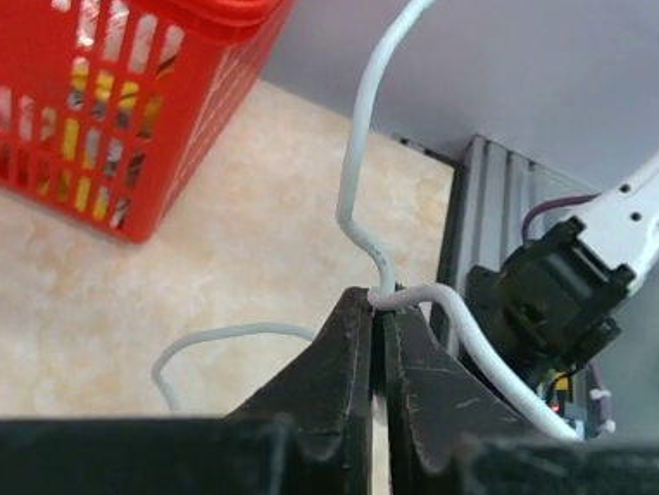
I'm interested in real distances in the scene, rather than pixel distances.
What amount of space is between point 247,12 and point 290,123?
34.8 cm

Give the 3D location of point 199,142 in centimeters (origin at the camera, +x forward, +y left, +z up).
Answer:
(47.8, 9.1, 7.4)

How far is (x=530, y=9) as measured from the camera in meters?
0.653

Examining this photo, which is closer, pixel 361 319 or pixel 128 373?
pixel 361 319

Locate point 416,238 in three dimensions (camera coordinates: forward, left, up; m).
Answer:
(0.630, -0.082, 0.008)

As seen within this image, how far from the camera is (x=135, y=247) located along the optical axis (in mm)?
515

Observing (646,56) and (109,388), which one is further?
(646,56)

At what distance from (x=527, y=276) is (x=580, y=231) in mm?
47

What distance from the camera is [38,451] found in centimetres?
3.5

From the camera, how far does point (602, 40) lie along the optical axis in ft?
2.180

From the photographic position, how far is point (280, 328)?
495mm

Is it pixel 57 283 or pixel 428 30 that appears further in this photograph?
pixel 428 30

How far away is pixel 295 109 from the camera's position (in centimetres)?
69.2

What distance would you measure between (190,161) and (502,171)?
393mm

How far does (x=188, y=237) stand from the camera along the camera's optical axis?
0.539 meters

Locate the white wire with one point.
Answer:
(347, 166)

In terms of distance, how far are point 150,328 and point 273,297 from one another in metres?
0.098

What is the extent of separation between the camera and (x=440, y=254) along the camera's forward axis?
0.632 m
